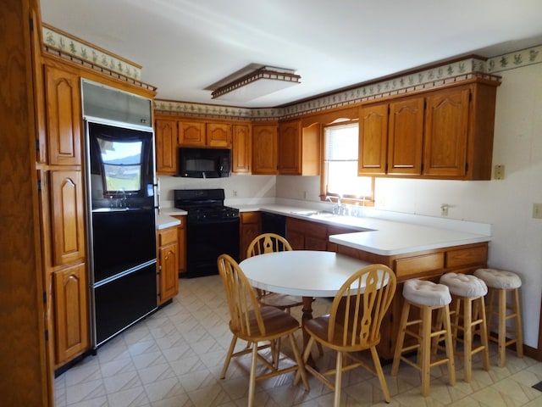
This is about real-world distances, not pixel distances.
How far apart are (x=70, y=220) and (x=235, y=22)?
1727 millimetres

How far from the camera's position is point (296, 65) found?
3.10 meters

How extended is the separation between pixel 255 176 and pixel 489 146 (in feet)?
11.4

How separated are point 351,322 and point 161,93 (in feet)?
11.4

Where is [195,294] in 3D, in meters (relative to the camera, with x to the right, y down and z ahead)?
(-0.87, 1.04, 4.02)

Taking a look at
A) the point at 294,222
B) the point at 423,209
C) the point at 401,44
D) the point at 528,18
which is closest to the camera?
the point at 528,18

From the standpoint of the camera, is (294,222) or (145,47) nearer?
(145,47)

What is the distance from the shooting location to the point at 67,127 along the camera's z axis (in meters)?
2.38

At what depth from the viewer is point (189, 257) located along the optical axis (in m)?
4.56

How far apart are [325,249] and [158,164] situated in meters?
2.47

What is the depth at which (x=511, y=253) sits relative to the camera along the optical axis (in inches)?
111

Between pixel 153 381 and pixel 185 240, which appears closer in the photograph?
pixel 153 381

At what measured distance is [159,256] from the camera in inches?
136

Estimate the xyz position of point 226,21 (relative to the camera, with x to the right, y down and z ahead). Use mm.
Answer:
(-276, -1127, 2182)

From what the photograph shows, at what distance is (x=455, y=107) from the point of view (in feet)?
9.37

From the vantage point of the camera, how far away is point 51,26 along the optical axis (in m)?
2.29

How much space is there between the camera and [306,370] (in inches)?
94.0

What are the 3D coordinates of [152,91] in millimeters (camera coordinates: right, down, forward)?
(-1071, -1010, 3188)

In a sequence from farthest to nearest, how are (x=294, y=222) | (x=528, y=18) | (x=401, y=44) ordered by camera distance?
(x=294, y=222)
(x=401, y=44)
(x=528, y=18)

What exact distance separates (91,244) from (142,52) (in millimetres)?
1533

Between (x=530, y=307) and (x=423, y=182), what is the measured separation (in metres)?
1.32

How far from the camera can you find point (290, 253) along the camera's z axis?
278 centimetres

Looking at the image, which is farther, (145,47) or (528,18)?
(145,47)
